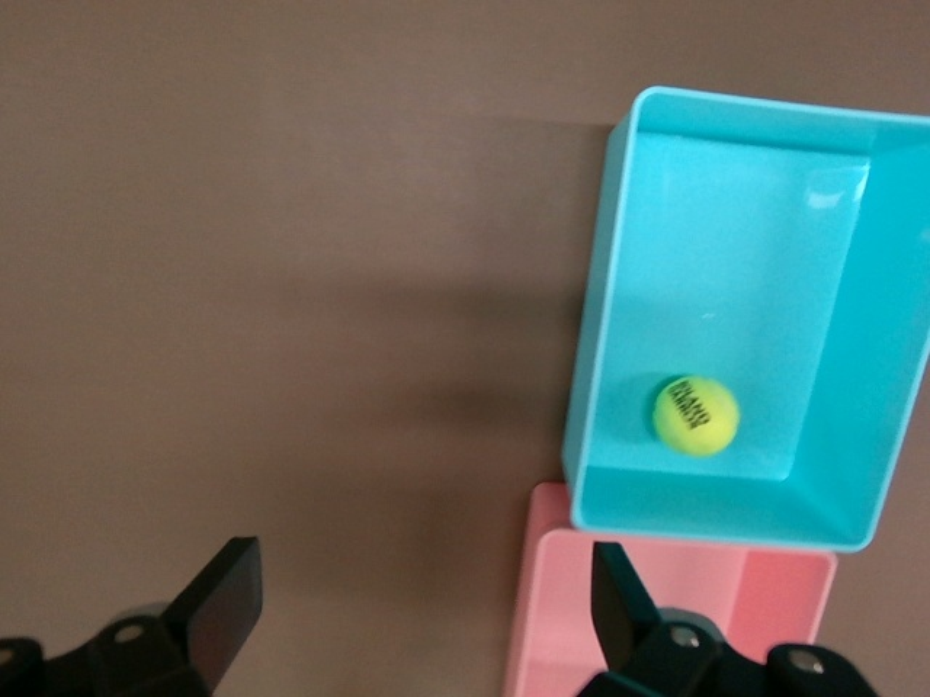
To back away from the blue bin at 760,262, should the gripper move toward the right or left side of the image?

left

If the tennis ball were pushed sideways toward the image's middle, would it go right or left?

left

